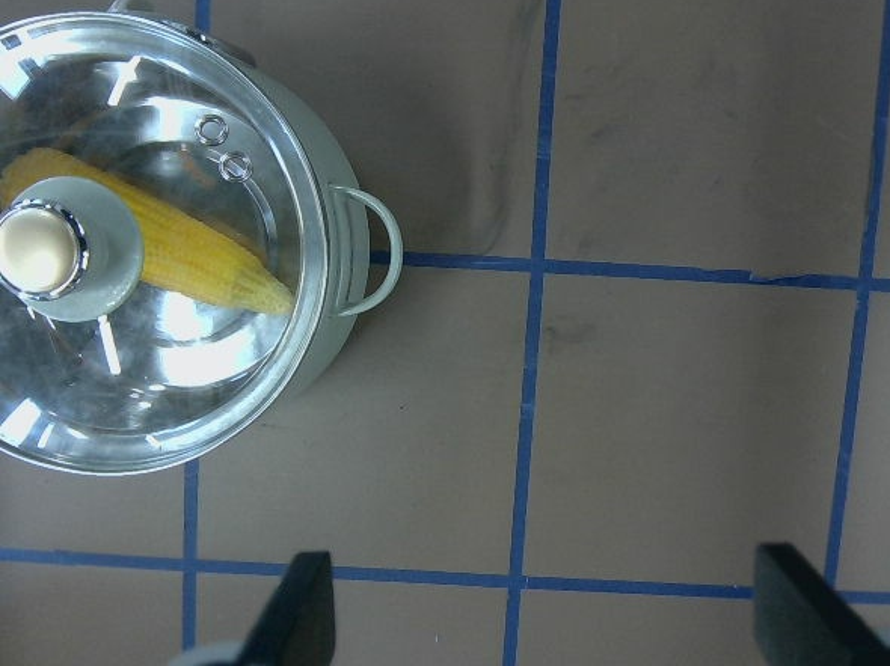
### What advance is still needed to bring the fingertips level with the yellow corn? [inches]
10.0

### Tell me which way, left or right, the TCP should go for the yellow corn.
left

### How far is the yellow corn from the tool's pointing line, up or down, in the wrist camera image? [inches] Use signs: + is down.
-2.4

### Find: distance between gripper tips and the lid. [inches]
12.9

